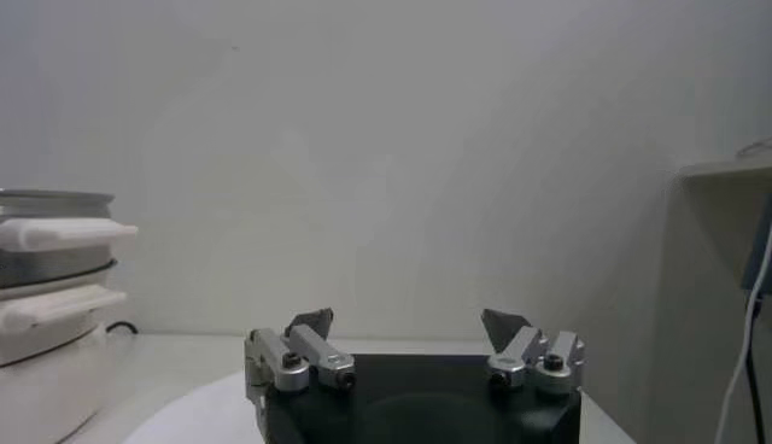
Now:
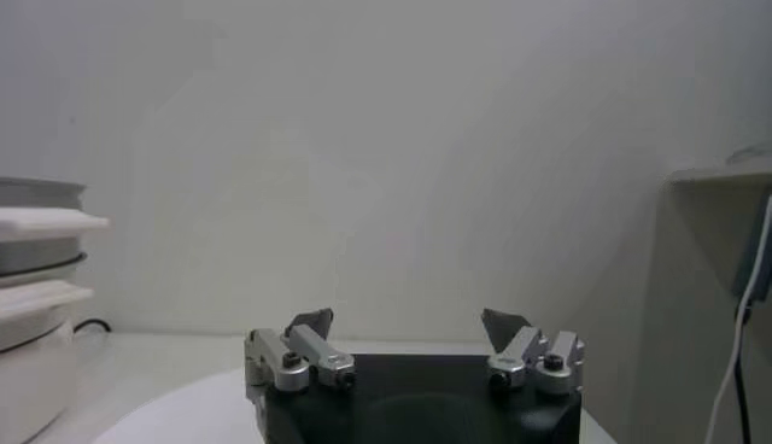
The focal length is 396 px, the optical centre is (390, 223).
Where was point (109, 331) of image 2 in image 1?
[136, 332]
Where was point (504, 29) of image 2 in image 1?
[510, 32]
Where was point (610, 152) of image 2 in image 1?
[618, 150]
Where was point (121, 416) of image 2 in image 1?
[151, 412]
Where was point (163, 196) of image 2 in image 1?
[183, 203]
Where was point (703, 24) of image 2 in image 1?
[710, 20]
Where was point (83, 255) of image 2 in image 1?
[114, 261]
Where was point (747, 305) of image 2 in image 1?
[757, 298]
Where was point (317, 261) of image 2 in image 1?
[331, 263]
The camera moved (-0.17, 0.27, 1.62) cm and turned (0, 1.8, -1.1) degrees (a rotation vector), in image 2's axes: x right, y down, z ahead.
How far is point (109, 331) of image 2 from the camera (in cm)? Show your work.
Match in image 1: (136, 332)
Lens distortion: small
With the camera's turn undone = (136, 332) rotated by (0, -1.8, 1.1) degrees = (116, 329)
Shift in x = 116 - 109 = 7 px, too small to triangulate
Estimated depth ~ 61.8 cm
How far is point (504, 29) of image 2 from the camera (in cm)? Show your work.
Match in image 1: (510, 32)
Lens distortion: small
With the camera's turn undone = (510, 32) rotated by (0, -1.8, 1.1) degrees = (500, 36)
Shift in y = 36 - 29 = 7 px, too small to triangulate
Estimated depth ~ 59.8 cm
